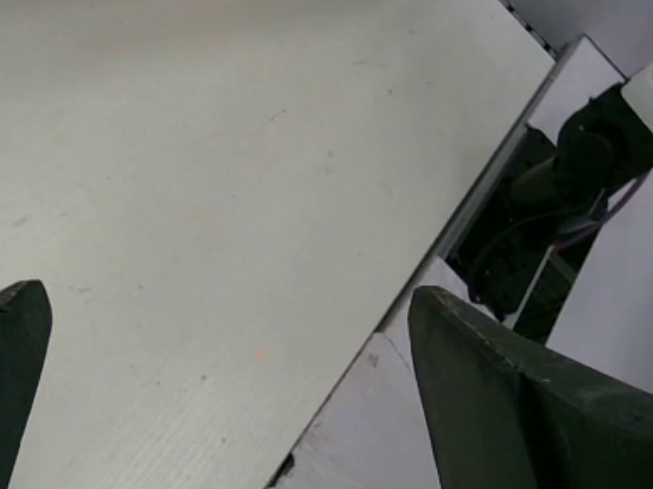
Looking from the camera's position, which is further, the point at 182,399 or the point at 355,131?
the point at 355,131

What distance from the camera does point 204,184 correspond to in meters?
0.44

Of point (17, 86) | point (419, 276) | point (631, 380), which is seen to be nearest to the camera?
point (17, 86)

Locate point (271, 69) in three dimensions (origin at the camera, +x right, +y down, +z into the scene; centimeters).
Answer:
(-4.3, -13.5, 50.5)

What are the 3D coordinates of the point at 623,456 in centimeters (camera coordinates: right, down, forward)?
(2.8, 2.0, 6.7)

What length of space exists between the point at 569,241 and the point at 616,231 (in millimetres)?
74

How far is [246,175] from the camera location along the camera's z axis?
1.499 feet

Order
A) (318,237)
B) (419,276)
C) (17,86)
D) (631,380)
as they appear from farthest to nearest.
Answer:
(631,380)
(419,276)
(318,237)
(17,86)

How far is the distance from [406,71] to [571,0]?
0.27 m

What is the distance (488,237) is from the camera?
1.840 ft

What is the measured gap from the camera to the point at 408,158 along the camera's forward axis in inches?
21.68

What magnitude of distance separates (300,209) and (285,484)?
0.607ft

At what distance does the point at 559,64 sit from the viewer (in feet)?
2.42

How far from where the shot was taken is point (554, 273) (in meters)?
0.60

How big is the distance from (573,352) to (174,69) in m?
0.40

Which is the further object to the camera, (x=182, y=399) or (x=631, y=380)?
(x=631, y=380)

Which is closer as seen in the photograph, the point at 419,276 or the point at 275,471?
the point at 275,471

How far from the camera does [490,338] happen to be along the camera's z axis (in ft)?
0.36

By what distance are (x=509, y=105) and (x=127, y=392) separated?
46.2 centimetres

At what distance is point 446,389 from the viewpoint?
0.12 m

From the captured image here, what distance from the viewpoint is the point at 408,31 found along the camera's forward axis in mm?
612

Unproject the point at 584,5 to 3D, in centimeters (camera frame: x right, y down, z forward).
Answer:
(27.7, -25.8, 73.7)

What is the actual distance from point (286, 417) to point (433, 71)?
353 mm
